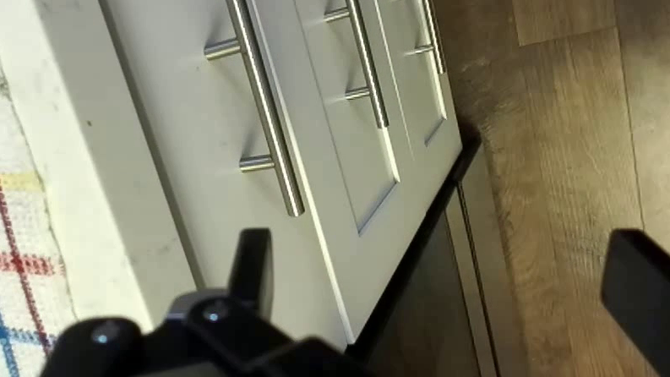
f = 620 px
Prompt: what depth is the spot at [552, 251] at
In cm, please. Return JSON.
Response: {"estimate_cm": 118.0}

Prompt: Tell me which of the spot at [160, 95] and the spot at [595, 259] is more distant from the lens. Return JSON.
Response: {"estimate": "spot at [595, 259]"}

Prompt: Camera distance of the spot at [591, 320] in cm? Return JSON.
Response: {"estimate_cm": 120.7}

Prompt: Which would the camera see as farther away: the spot at [529, 220] or the spot at [132, 84]? Return JSON.
Response: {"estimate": "spot at [529, 220]"}

Prompt: Tell me how far into the scene the spot at [392, 319] sits, measured from the camera. In cm, please. Return JSON.
Response: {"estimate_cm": 59.1}

Prompt: Distance of the spot at [595, 259] relative to the spot at [591, 320] in cm? Return JSON.
Response: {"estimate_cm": 13.4}

